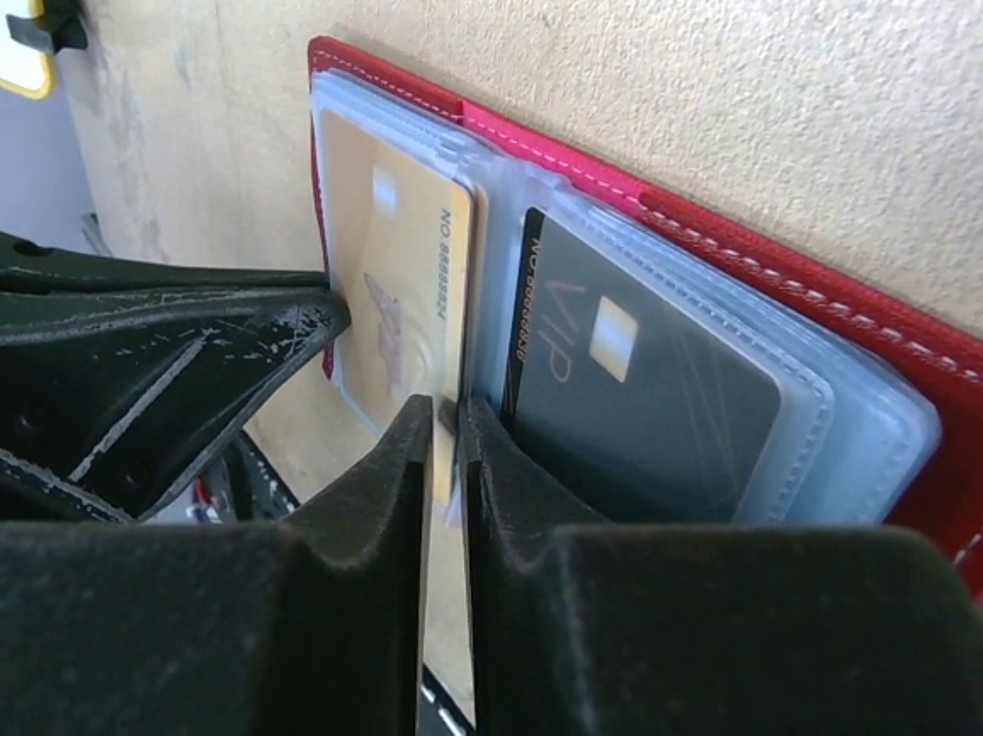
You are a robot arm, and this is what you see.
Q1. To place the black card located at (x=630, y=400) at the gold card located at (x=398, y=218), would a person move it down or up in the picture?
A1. up

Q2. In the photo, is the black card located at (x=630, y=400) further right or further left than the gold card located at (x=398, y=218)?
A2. right

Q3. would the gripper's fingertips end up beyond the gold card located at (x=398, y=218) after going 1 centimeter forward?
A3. nope

